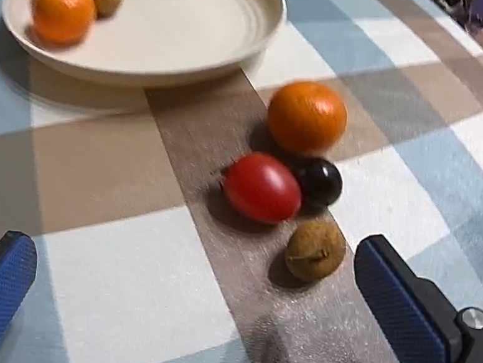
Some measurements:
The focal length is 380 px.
**Does the red tomato near column 261, row 189 measure under 0.02 metres across? Yes or no?**
No

**Does sliding the cream oval plate near column 168, row 37 across to the red tomato near column 261, row 189 bring it closer to the camera or take it farther from the camera?**
Closer

**In the camera view, which way is the red tomato near column 261, row 189 from the cream oval plate near column 168, row 37: left or right?**
Right

